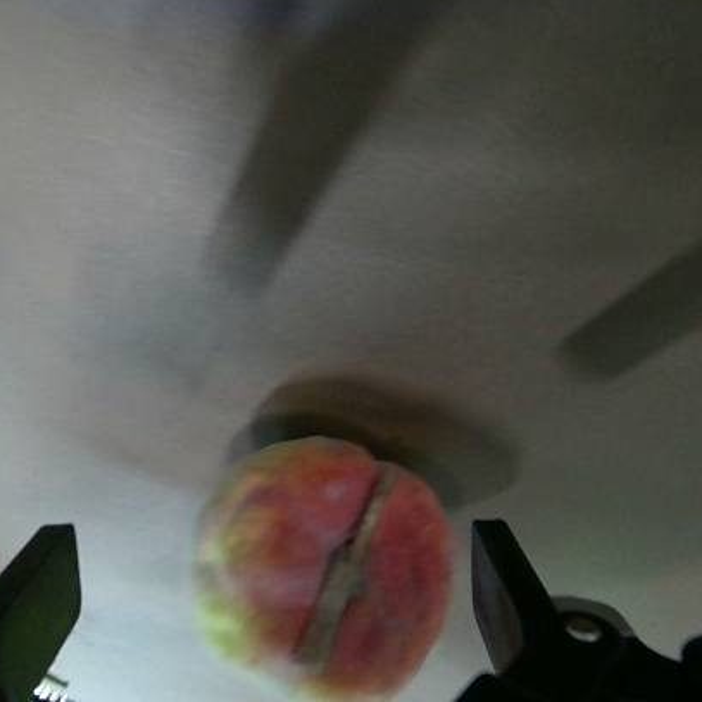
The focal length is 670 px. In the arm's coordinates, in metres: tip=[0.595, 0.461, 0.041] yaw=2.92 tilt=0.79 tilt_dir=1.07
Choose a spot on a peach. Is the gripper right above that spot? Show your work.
Peach: at (325, 563)
Where the gripper would land: (319, 390)
Error right in the image ~ 0.013 m
Error up in the image ~ -0.016 m
Image right, in the arm's axes = (cos(yaw), sin(yaw)) = (cos(2.92), sin(2.92)) = (-0.976, 0.220)
Image up, in the arm's axes = (-sin(yaw), cos(yaw)) = (-0.220, -0.976)
Move = error right * image right + error up * image up = 0.013 * (-0.976, 0.220) + (-0.016) * (-0.220, -0.976) = (-0.009, 0.018) m
Target = tip + move = (0.595, 0.461) + (-0.009, 0.018) = (0.586, 0.479) m
Length of the move = sqrt((-0.009)**2 + 0.018**2) = 0.02012 m
Lined up (within 0.02 m)? 0.02012 >= 0.02, so no
